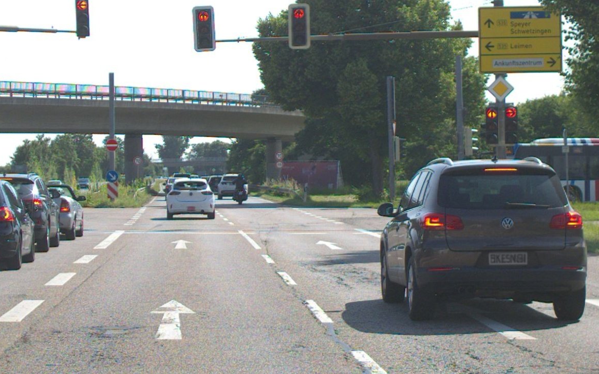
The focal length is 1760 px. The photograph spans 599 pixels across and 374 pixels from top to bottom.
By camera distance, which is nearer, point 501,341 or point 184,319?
point 501,341

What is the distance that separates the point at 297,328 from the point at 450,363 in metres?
3.32

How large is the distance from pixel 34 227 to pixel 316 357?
14.2 metres

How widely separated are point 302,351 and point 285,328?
7.47 feet

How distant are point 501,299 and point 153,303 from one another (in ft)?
14.7

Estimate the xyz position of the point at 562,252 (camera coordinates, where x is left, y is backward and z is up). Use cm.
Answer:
(-252, -1706, -63)

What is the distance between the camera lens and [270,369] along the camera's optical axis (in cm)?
1365

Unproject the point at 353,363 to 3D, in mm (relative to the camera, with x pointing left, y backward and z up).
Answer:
(-431, -14011, -1395)

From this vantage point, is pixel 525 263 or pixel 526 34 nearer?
pixel 525 263

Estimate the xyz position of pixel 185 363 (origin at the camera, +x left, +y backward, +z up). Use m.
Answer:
(0.91, -13.93, -1.39)

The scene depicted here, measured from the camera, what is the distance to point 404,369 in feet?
44.8

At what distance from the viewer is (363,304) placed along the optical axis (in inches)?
800

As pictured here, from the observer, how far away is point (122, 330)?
16.9 metres

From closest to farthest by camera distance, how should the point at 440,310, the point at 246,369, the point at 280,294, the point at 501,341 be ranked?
the point at 246,369, the point at 501,341, the point at 440,310, the point at 280,294

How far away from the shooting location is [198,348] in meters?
15.1

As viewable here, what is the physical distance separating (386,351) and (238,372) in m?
2.07

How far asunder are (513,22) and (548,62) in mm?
1568

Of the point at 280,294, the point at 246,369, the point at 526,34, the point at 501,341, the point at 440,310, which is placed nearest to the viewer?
the point at 246,369

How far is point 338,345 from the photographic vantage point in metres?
15.5

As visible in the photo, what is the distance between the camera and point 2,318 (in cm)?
1805

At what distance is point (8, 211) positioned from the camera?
1083 inches

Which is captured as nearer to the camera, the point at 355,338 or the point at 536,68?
the point at 355,338

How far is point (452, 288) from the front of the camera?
1723 cm
